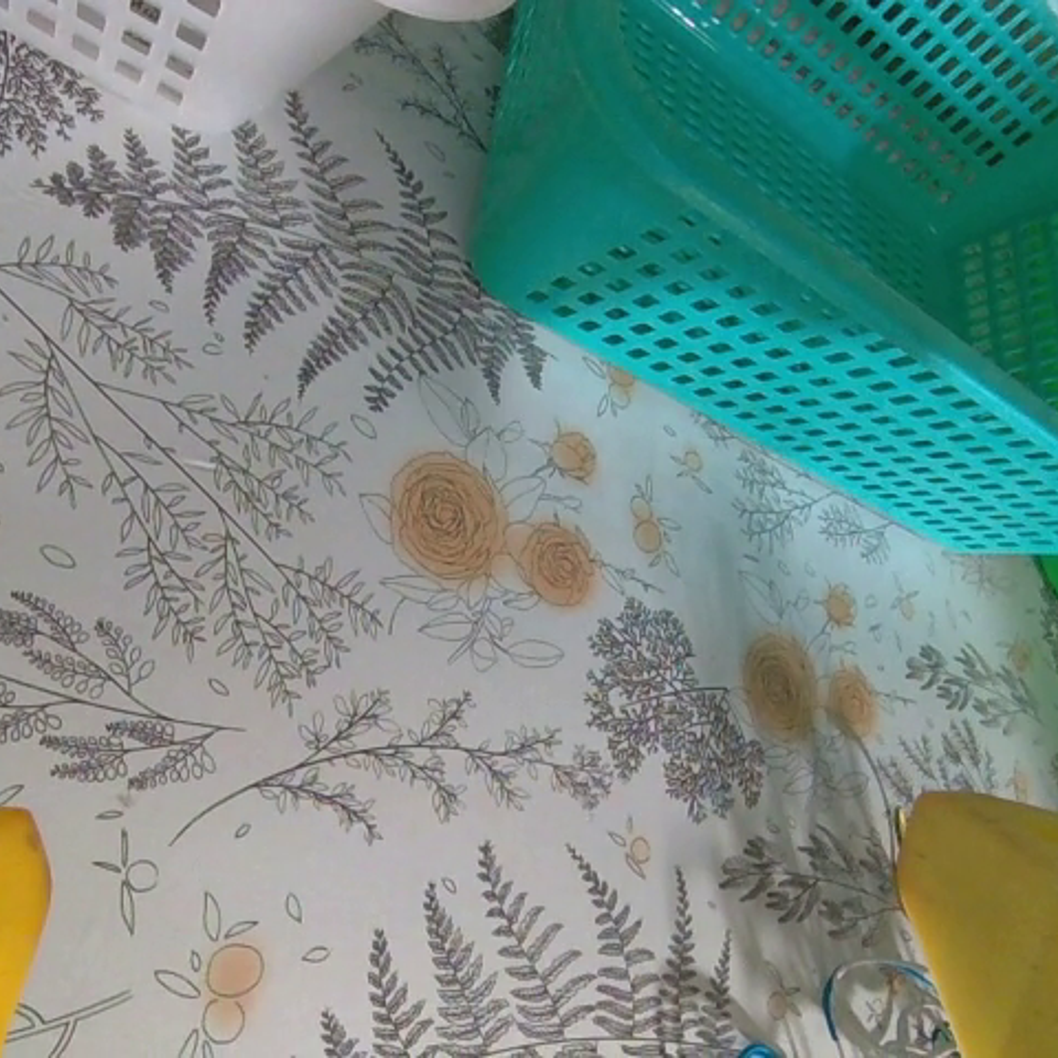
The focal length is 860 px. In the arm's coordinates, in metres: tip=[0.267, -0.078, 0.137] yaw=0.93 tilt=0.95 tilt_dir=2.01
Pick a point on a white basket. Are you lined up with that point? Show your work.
White basket: pixel (206, 65)
Spot straight below the gripper: (170, 846)
Offset right in the picture ≈ -0.021 m, ignoring height (the point only appears right of the landing spot because of the viewpoint)
Offset up in the picture ≈ 0.177 m
Picture right, in the arm's axes = (cos(yaw), sin(yaw)) = (cos(0.93), sin(0.93)) = (0.598, 0.802)
Picture up, in the arm's axes = (-sin(yaw), cos(yaw)) = (-0.802, 0.598)
Move = offset right * picture right + offset up * picture up = -0.021 * (0.598, 0.802) + 0.177 * (-0.802, 0.598) = (-0.155, 0.089) m
Goal = tip + move = (0.267, -0.078) + (-0.155, 0.089) = (0.112, 0.011) m
Distance to move = sqrt((-0.155)^2 + 0.089^2) = 0.179 m
Lined up (within 0.02 m)? 0.179 >= 0.02, so no
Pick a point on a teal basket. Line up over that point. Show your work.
Teal basket: pixel (851, 221)
Spot straight below the gripper: (170, 846)
Offset right in the picture ≈ 0.301 m
Offset up in the picture ≈ 0.287 m
Picture right, in the arm's axes = (cos(yaw), sin(yaw)) = (cos(0.93), sin(0.93)) = (0.598, 0.802)
Picture up, in the arm's axes = (-sin(yaw), cos(yaw)) = (-0.802, 0.598)
Move = offset right * picture right + offset up * picture up = 0.301 * (0.598, 0.802) + 0.287 * (-0.802, 0.598) = (-0.050, 0.413) m
Goal = tip + move = (0.267, -0.078) + (-0.050, 0.413) = (0.217, 0.335) m
Distance to move = sqrt((-0.050)^2 + 0.413^2) = 0.416 m
Lined up before moving (within 0.02 m)? 0.416 >= 0.02, so no
